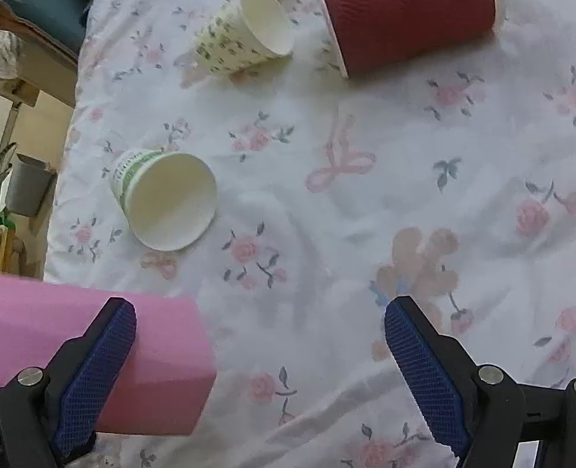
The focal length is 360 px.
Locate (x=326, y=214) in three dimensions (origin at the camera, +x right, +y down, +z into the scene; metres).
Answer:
(0.025, -0.013, 0.236)

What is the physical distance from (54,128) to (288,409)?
1882 mm

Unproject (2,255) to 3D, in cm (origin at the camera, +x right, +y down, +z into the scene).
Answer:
(-117.7, 11.9, 117.0)

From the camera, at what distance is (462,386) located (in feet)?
0.238

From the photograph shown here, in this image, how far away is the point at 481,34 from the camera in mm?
204

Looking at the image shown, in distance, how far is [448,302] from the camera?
0.597 ft

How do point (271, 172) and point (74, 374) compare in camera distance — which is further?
point (271, 172)

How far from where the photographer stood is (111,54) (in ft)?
1.359

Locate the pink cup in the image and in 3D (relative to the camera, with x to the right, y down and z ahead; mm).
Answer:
(20, 325), at (-90, 34, 97)

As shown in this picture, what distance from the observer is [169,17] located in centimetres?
38.4

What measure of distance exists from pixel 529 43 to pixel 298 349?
26.1cm

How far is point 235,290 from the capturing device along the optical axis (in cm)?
25.0

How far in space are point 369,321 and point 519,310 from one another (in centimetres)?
8.6

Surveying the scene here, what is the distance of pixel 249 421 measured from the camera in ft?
0.695

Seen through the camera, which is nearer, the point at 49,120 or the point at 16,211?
the point at 16,211

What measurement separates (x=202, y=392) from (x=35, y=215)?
168.4cm

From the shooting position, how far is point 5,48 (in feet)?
1.958

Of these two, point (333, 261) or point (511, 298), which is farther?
point (333, 261)
